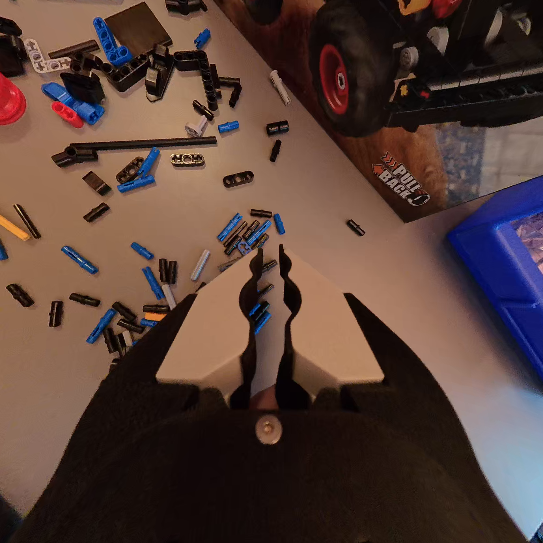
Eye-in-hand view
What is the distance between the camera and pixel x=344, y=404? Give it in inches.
2.4

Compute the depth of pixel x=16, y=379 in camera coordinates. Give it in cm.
14.2

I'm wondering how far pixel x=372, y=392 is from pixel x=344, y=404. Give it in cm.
0.8

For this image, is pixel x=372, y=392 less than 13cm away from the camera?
Yes.

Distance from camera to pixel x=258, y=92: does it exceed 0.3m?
No.

